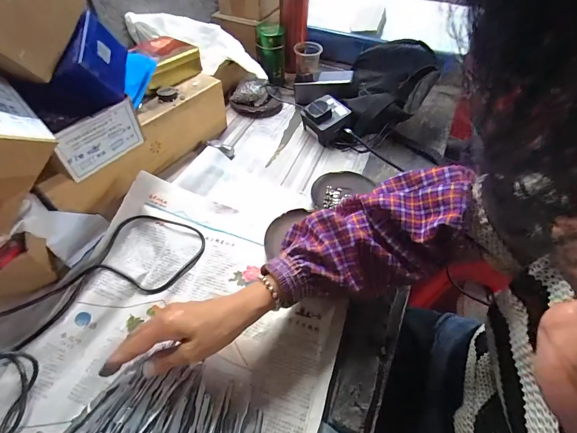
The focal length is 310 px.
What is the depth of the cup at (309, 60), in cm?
73.2
